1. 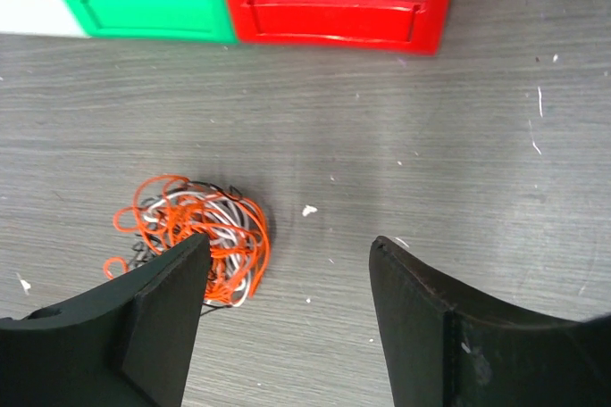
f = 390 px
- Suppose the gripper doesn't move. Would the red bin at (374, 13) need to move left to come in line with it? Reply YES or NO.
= YES
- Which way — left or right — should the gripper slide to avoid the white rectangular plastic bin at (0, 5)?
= right
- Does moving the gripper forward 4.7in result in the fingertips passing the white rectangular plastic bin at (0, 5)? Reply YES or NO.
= NO
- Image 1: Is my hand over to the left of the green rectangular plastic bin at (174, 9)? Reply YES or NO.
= NO
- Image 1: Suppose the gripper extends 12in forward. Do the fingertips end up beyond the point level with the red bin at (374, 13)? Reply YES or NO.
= YES
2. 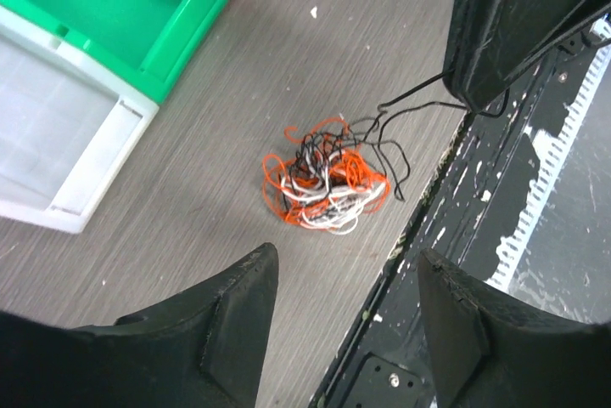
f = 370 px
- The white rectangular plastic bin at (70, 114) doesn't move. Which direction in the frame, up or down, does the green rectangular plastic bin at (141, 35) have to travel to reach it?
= down
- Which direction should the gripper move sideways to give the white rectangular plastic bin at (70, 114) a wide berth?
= right
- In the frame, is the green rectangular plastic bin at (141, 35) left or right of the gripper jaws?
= left
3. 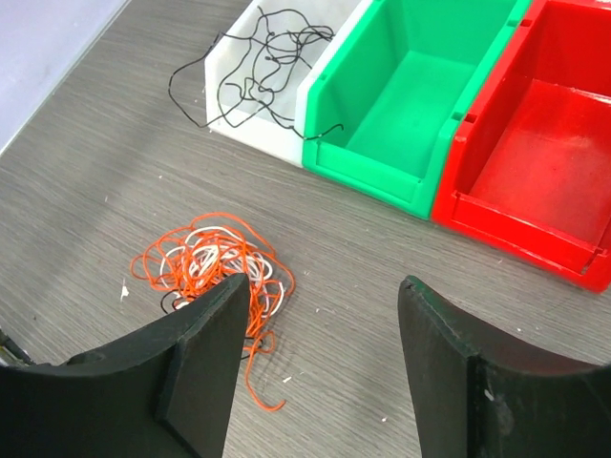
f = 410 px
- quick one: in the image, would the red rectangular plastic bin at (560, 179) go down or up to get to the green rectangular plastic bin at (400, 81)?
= up
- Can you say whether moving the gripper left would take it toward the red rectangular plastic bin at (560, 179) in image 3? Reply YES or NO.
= NO
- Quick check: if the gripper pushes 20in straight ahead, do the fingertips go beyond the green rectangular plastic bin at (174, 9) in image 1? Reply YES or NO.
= YES
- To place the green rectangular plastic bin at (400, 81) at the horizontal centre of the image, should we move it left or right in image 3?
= left
